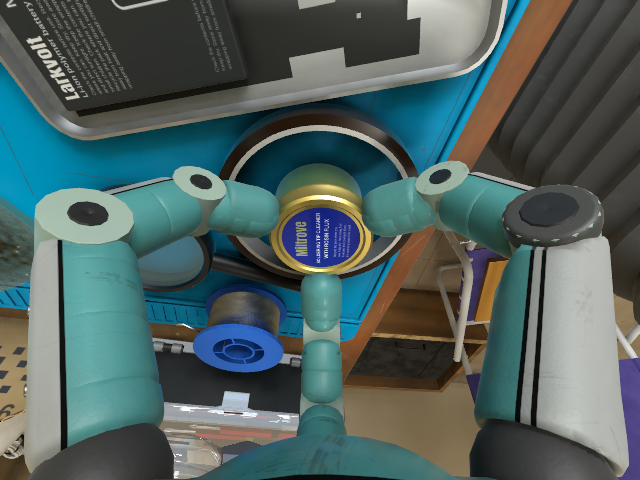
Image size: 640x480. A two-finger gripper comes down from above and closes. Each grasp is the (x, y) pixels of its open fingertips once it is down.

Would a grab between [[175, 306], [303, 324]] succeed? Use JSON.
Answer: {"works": true}

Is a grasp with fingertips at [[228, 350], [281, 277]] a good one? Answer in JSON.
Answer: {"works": false, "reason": "blocked"}

